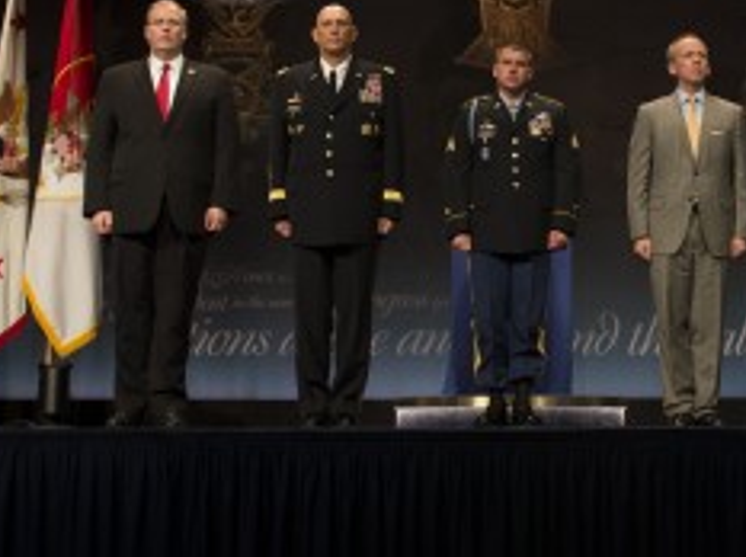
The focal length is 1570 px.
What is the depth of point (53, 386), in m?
5.375
